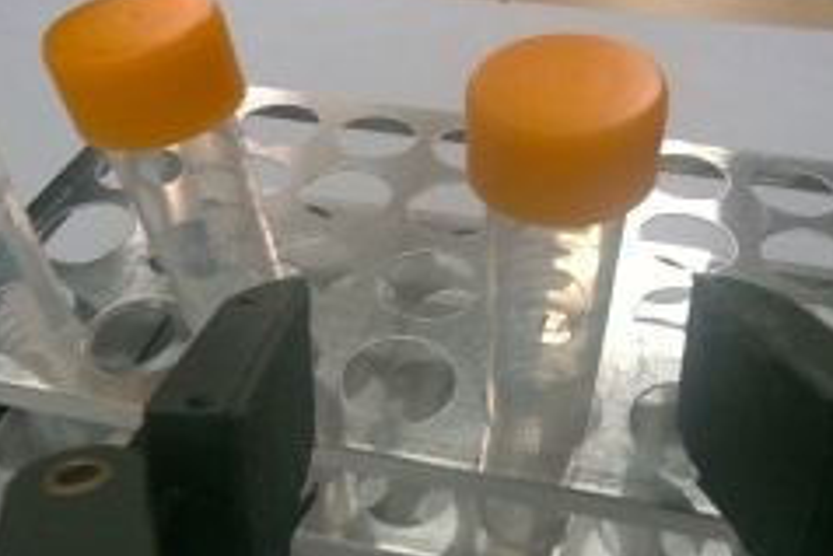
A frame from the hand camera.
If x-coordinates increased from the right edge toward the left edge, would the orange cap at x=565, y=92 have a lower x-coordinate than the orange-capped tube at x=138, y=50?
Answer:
Yes.
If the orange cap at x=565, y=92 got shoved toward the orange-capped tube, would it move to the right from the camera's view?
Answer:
No.
